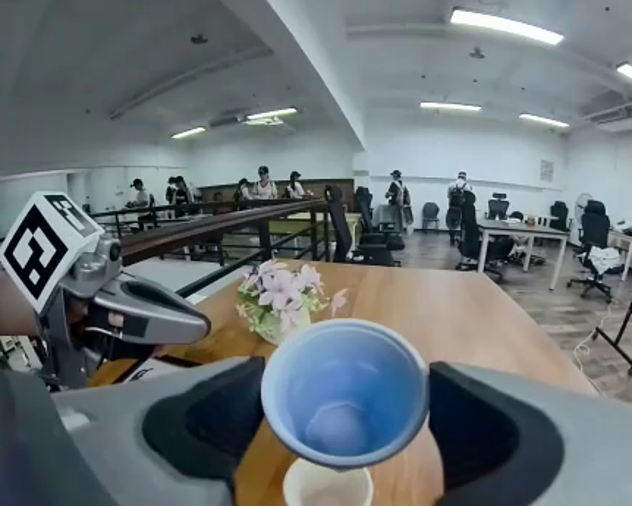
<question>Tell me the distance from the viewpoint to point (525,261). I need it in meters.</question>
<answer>roughly 2.56 metres</answer>
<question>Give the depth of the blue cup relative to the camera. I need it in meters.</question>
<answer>roughly 0.10 metres</answer>
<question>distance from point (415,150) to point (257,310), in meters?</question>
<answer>roughly 5.85 metres</answer>
